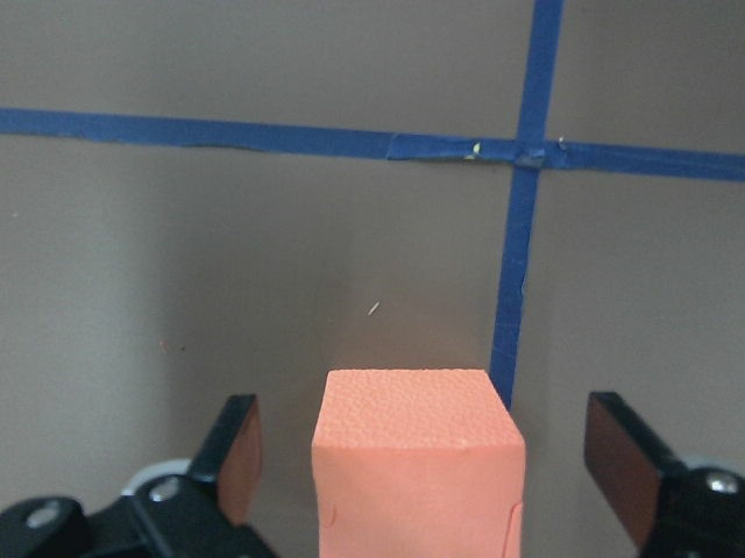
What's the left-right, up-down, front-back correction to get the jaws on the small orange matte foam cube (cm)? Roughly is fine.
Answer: left by 0, down by 1, back by 1
